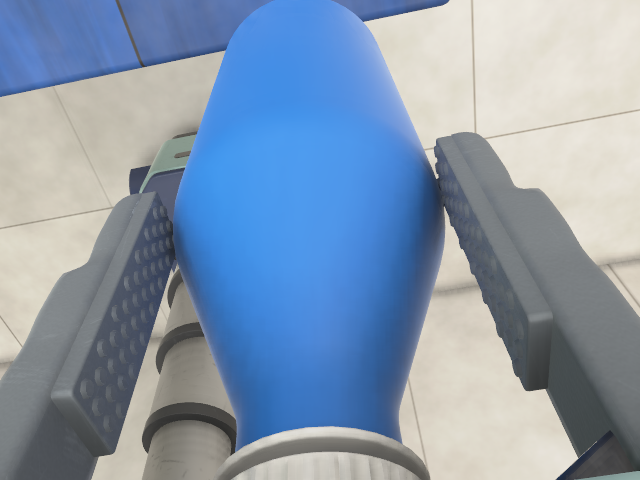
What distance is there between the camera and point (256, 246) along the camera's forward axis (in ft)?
0.315

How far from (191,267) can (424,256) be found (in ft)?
0.154

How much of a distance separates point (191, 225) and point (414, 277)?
0.152ft

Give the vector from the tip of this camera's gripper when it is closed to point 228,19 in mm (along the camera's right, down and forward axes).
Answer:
(-63, -148, 266)

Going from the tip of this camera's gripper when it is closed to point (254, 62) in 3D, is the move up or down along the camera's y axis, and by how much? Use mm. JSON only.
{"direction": "up", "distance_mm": 34}

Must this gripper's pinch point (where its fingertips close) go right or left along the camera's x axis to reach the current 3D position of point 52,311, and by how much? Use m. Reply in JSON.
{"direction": "left", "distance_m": 0.042}

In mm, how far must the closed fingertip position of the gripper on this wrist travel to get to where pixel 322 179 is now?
33

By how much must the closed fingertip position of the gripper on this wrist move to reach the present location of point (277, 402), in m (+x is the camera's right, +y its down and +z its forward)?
(-0.001, 0.038, -0.056)

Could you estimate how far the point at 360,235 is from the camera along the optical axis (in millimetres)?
97

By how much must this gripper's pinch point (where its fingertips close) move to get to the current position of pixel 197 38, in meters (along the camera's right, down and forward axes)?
(-0.087, -0.137, 0.273)

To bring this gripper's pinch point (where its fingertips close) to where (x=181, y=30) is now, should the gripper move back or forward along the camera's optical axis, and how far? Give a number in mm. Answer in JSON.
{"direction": "forward", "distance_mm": 270}

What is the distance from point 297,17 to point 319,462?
5.82 inches

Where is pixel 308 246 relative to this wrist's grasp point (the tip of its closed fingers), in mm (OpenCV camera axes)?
(3, 15, -40)

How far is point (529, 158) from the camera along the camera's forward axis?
4.282ft

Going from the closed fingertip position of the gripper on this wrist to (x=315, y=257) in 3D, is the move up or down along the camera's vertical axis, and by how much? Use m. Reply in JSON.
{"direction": "down", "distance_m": 0.017}

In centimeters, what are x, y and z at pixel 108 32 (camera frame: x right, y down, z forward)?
(-15.7, -15.4, 40.3)

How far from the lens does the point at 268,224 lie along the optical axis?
9.8cm

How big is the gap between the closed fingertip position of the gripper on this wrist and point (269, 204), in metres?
0.035

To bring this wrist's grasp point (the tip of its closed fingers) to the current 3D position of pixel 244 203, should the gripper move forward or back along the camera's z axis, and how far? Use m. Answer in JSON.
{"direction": "back", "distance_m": 0.032}

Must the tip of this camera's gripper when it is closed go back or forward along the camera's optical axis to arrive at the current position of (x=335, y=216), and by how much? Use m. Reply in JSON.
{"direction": "back", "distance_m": 0.037}
